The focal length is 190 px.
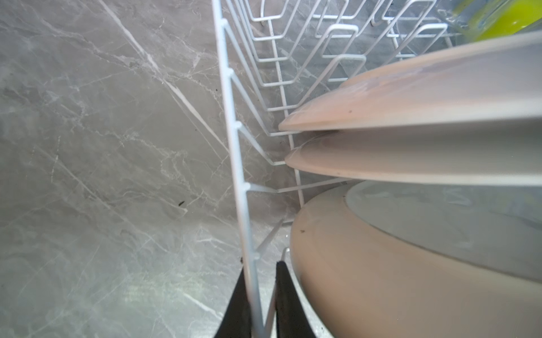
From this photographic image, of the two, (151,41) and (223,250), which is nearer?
(223,250)

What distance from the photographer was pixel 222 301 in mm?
170

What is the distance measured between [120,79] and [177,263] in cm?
18.4

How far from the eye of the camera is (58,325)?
151 millimetres

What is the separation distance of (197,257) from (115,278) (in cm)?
6.8

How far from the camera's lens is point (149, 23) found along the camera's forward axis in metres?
0.217

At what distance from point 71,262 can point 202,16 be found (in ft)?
0.883

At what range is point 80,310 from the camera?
0.155 meters

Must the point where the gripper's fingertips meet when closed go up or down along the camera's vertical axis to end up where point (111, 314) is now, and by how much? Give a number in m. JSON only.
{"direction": "down", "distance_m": 0.065}

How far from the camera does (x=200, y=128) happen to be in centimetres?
19.9

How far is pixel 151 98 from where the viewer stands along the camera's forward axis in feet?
0.652

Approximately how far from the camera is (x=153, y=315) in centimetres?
16.1

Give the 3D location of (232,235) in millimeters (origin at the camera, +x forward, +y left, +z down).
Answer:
(181, 30, 63)

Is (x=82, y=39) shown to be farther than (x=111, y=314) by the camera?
Yes

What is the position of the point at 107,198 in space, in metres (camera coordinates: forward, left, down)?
(0.174, 0.144, 0.029)

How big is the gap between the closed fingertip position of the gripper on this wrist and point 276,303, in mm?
20

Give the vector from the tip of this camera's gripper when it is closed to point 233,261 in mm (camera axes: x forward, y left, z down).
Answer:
(83, 28, 33)

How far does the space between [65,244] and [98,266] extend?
33 millimetres

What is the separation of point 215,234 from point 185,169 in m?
0.067

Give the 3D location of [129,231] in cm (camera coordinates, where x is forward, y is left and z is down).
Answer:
(17.1, 12.2, 5.6)

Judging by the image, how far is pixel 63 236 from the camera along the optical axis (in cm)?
16.4

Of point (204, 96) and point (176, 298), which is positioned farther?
point (204, 96)

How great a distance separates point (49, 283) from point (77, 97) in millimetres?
159

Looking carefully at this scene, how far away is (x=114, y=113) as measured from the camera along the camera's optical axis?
19.1 cm

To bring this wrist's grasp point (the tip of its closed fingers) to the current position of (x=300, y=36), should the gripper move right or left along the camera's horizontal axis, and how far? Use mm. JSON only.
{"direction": "right", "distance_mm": 47}
